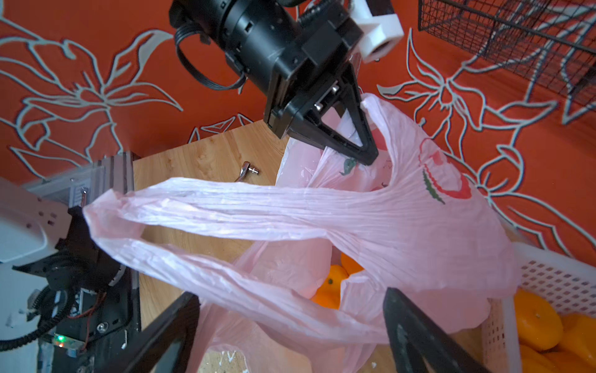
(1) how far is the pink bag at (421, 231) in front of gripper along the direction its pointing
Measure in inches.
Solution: 1.7 in.
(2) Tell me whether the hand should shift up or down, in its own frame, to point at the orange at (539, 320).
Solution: Down.
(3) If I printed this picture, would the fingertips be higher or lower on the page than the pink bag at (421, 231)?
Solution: Lower.
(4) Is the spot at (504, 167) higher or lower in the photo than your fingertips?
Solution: Higher.
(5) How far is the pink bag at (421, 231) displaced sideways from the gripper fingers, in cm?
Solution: 8.0 cm right.
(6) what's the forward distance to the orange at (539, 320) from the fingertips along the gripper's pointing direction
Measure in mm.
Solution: 120 mm.
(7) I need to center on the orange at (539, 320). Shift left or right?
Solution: Right.
